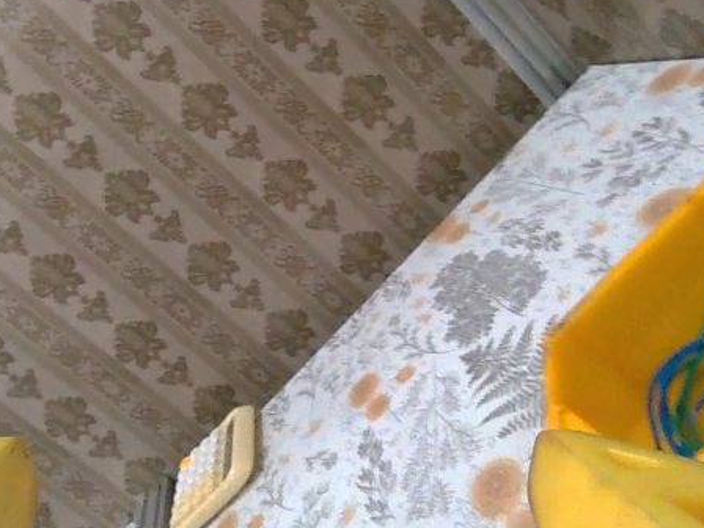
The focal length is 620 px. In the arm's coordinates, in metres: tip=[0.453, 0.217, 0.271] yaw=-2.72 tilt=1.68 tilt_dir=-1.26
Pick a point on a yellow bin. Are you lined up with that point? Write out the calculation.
Yellow bin: pixel (649, 307)
Spot straight below the gripper: below the image
Error right in the image ≈ 0.092 m
Error up in the image ≈ 0.221 m
Image right, in the arm's axes = (cos(yaw), sin(yaw)) = (cos(-2.72), sin(-2.72)) = (-0.912, -0.409)
Image up, in the arm's axes = (-sin(yaw), cos(yaw)) = (0.409, -0.912)
Move = error right * image right + error up * image up = 0.092 * (-0.912, -0.409) + 0.221 * (0.409, -0.912) = (0.006, -0.239) m
Target = tip + move = (0.453, 0.217) + (0.006, -0.239) = (0.459, -0.022) m
Length of the move = sqrt(0.006^2 + (-0.239)^2) = 0.239 m
Lined up (within 0.02 m)? 0.239 >= 0.02, so no
